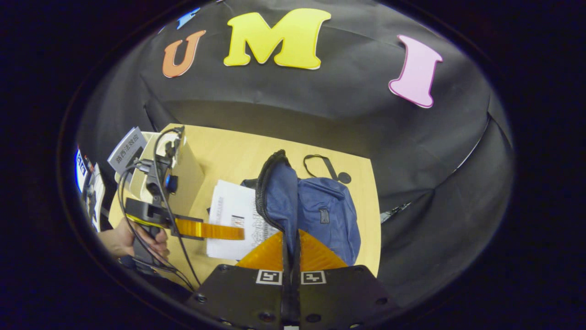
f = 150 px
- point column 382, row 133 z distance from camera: 47 cm.
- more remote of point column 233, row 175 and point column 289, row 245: Point column 233, row 175.
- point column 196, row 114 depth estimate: 61 cm.
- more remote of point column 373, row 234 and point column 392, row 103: Point column 373, row 234.
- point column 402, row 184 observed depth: 65 cm.
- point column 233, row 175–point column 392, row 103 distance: 62 cm.
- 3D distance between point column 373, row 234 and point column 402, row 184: 42 cm.
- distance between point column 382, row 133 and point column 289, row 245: 56 cm.
